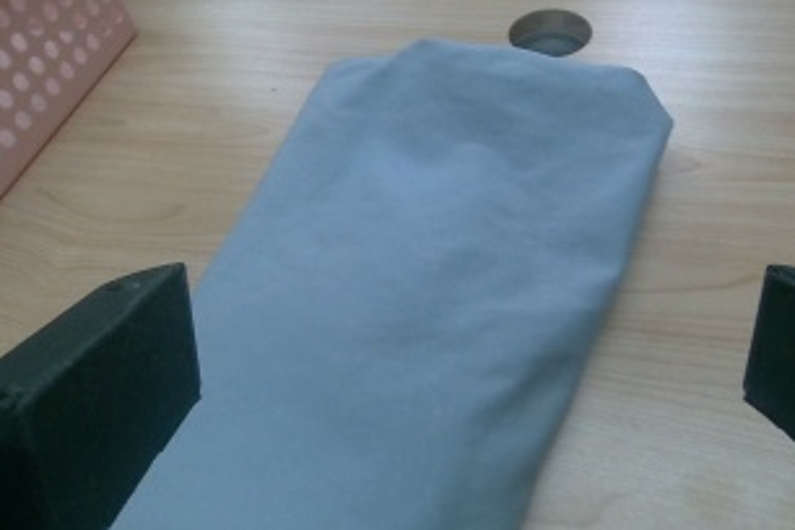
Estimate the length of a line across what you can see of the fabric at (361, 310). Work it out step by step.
Actual size ≈ 16.1 cm
Opposite edges: (216, 254), (572, 391)
Size in pixels = sqrt((572 - 216)^2 + (391 - 254)^2) = 381 px
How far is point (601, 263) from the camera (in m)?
0.224
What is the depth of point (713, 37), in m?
0.322
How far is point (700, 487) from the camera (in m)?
0.190
